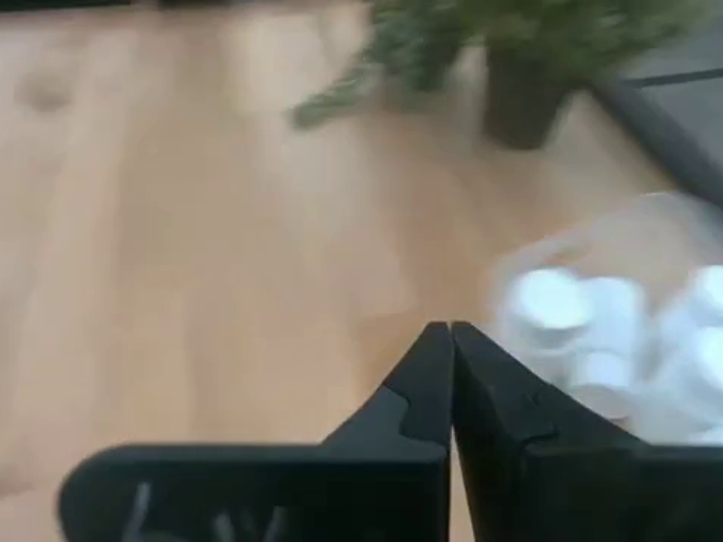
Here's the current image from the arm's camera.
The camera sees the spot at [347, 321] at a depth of 30.6 cm.
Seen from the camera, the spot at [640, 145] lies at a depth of 40.9 cm.
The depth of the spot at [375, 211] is 36.5 cm.
